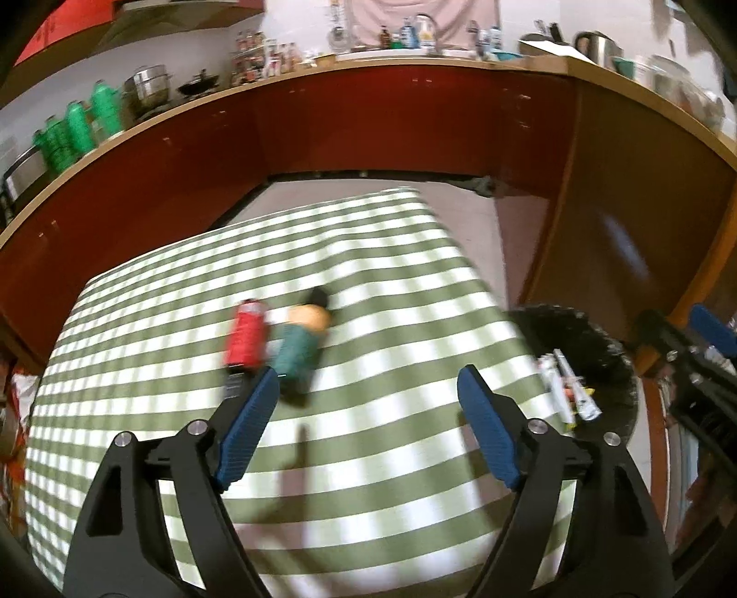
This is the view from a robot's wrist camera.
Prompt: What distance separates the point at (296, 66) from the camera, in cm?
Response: About 145.9 cm

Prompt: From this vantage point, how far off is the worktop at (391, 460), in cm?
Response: About 12.0 cm

